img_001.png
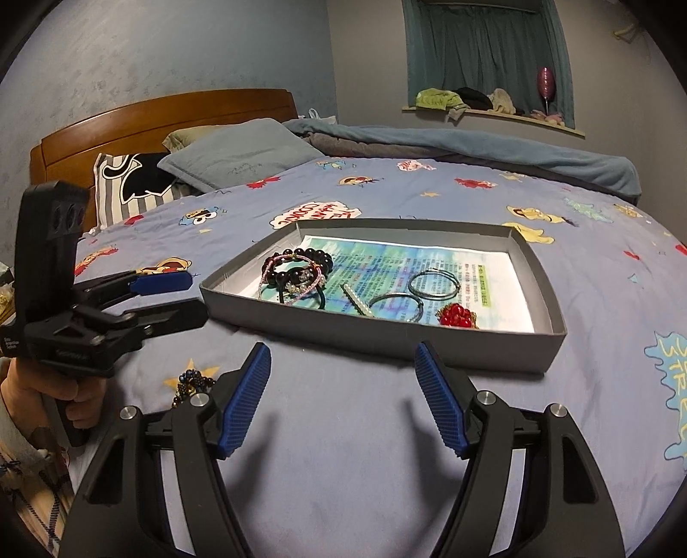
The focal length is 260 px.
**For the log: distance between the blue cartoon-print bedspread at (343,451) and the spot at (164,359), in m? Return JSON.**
{"value_m": 0.172}

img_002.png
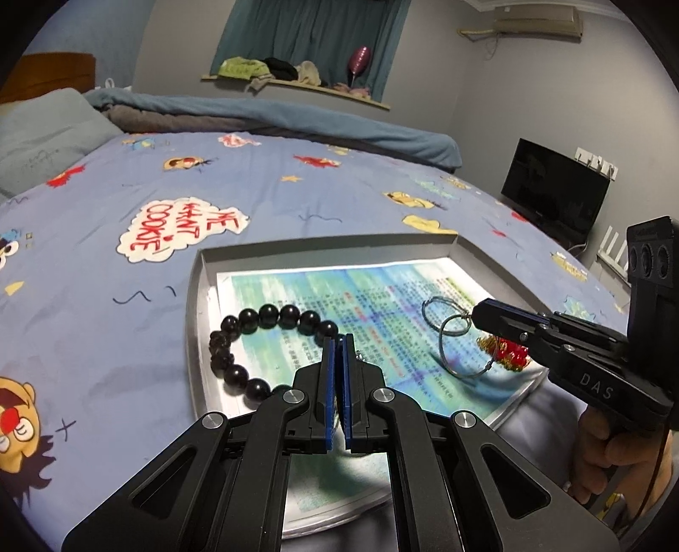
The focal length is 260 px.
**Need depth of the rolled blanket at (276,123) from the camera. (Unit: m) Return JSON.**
{"value_m": 0.869}

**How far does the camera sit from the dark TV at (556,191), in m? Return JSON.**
{"value_m": 1.056}

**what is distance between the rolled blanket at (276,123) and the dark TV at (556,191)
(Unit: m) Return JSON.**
{"value_m": 1.514}

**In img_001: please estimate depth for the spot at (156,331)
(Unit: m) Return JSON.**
{"value_m": 0.113}

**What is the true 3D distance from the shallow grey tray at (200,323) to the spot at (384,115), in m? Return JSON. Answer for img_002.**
{"value_m": 2.395}

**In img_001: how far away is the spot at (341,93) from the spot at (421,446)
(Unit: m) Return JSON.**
{"value_m": 2.688}

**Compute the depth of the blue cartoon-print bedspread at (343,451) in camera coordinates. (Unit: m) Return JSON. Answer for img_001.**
{"value_m": 0.114}

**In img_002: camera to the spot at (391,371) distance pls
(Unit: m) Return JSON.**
{"value_m": 0.162}

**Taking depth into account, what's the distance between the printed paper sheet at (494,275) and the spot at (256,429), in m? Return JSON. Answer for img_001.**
{"value_m": 0.249}

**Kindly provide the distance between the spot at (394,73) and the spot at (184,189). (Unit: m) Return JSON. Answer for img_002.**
{"value_m": 2.263}

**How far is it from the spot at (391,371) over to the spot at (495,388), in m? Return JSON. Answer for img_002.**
{"value_m": 0.086}

